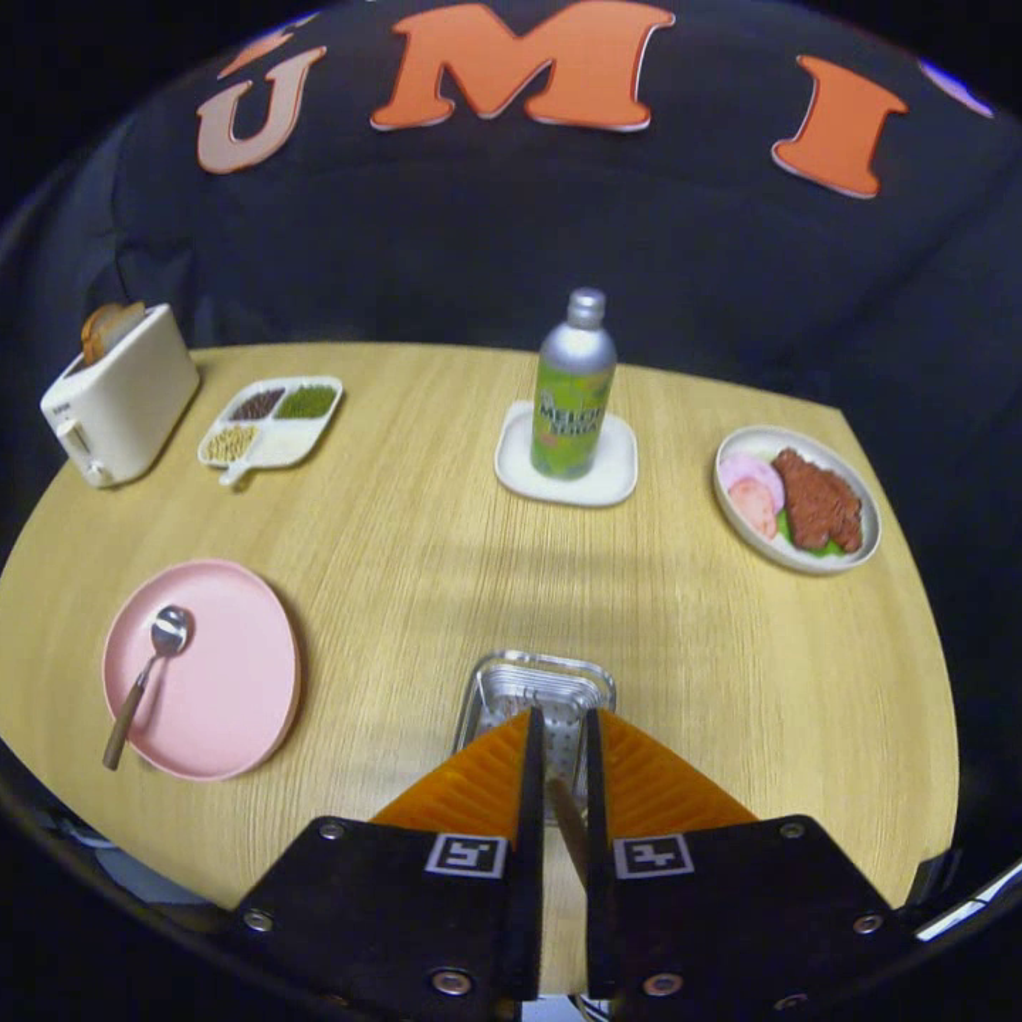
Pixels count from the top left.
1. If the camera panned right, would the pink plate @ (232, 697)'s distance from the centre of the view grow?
yes
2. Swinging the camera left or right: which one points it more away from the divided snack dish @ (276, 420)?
right
